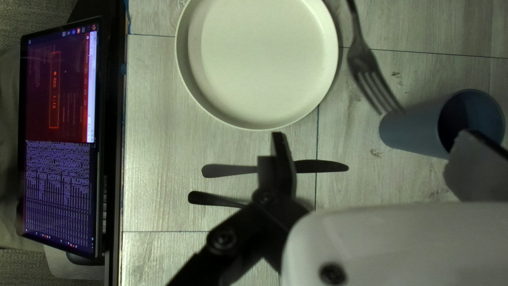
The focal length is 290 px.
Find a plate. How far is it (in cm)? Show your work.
Location: (258, 58)
Opposite edges: (177, 65), (337, 65)
Apparent size = 337 - 177 = 160 px
Physical size ≈ 24.6 cm
Distance = focal length × physical size / apparent size = 290 × 24.6 / 160 = 44.6 cm
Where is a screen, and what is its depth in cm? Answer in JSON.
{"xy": [58, 79], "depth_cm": 46.1}
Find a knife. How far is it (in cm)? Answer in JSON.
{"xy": [322, 167], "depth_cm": 47.2}
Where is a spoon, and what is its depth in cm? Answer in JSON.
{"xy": [211, 198], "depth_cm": 45.4}
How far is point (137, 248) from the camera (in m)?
0.445
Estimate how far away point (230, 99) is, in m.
0.454
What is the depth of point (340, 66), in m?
0.474
